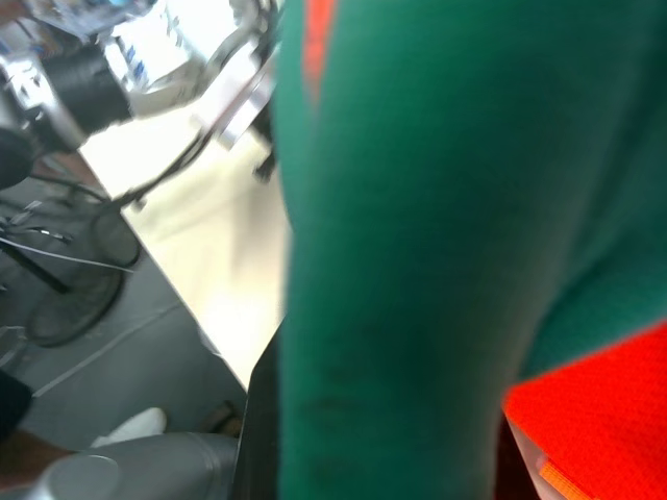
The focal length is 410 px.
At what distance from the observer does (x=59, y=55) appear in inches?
10.15

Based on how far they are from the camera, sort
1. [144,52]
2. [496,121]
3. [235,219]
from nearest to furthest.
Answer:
[496,121] < [144,52] < [235,219]

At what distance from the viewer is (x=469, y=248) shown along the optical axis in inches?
2.70

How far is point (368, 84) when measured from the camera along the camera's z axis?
0.069m

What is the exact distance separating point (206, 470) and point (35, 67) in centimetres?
37.4

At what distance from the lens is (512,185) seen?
0.067 m

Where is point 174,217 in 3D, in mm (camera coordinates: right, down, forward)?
(-141, -30, 377)

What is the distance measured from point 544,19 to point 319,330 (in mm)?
61

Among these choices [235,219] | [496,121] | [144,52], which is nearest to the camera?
[496,121]

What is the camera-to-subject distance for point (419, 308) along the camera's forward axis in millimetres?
68

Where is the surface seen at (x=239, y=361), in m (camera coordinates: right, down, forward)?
(-0.057, 0.072, 0.261)

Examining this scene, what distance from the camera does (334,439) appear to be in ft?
0.208

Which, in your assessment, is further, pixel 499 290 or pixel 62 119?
pixel 62 119

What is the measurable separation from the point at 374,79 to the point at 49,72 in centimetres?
27.5

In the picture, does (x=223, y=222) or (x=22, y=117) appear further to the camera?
(x=223, y=222)

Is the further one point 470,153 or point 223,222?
point 223,222

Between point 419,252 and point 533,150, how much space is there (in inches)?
0.99

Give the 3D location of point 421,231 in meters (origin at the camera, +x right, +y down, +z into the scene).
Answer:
(0.015, -0.003, 0.067)

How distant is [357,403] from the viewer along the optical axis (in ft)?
0.215

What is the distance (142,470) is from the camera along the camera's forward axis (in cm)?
35.9

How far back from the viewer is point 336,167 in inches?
2.82

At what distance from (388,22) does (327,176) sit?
2.7 centimetres
